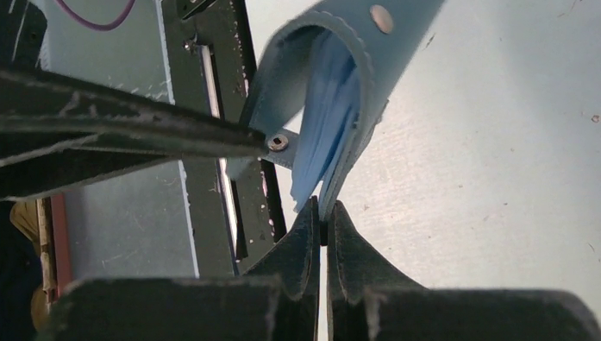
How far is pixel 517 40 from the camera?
0.735ft

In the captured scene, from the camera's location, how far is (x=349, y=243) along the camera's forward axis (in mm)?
98

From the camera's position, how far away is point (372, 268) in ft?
0.266

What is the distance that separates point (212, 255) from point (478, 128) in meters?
0.294

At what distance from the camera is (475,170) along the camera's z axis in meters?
0.241

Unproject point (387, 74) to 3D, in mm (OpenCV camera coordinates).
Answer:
(20, -22, 82)

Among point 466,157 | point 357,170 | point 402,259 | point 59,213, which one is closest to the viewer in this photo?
point 466,157

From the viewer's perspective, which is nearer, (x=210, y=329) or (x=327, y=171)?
(x=210, y=329)

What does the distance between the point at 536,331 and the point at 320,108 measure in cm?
7.4

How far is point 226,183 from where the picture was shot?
39.6 cm

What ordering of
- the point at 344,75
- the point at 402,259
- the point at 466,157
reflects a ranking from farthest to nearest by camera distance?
the point at 402,259
the point at 466,157
the point at 344,75

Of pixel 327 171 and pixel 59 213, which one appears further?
pixel 59 213

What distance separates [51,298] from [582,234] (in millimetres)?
698

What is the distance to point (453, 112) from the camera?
0.820 ft

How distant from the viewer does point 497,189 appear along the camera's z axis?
233 millimetres

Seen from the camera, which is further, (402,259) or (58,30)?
(58,30)

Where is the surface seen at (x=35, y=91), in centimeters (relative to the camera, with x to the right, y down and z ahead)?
(-4.9, -1.5, 7.3)

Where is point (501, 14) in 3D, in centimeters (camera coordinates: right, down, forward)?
(13.1, -10.2, 23.0)

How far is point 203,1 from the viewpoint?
1.337 feet

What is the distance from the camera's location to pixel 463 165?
0.246 metres

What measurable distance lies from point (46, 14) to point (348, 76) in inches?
32.20

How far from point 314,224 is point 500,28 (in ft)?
0.664

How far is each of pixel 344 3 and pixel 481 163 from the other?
195mm
